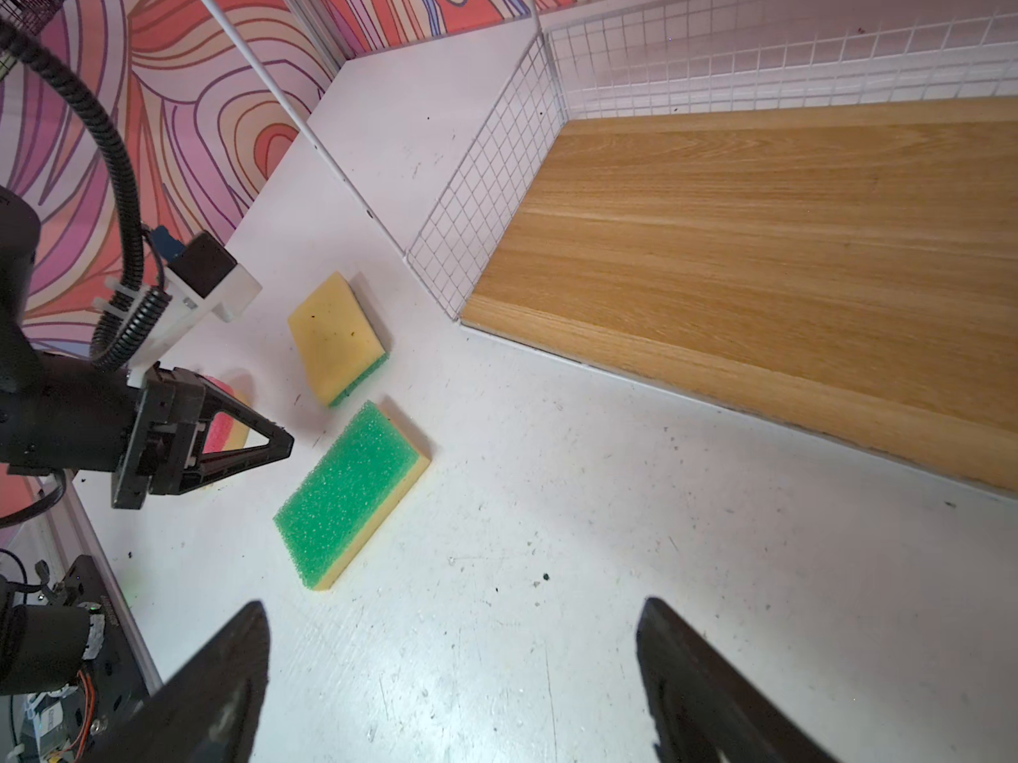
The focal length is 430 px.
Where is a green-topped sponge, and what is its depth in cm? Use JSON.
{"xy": [370, 468], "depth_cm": 31.4}
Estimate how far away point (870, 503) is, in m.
0.190
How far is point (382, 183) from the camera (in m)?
0.496
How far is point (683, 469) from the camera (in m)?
0.231
